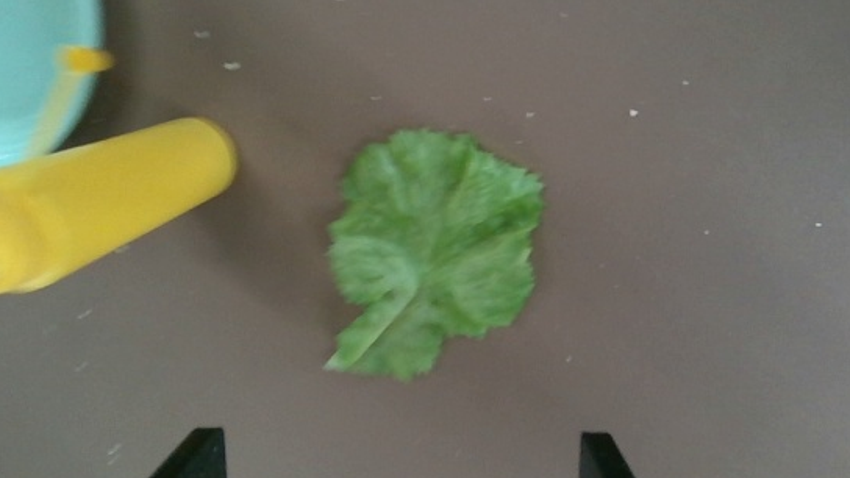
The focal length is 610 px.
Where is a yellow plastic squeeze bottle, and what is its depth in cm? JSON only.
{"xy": [28, 222], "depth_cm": 21.2}
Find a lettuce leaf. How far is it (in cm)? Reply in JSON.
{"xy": [432, 238], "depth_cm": 33.5}
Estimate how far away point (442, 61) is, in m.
0.313
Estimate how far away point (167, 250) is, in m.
0.373
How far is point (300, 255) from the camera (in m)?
0.361
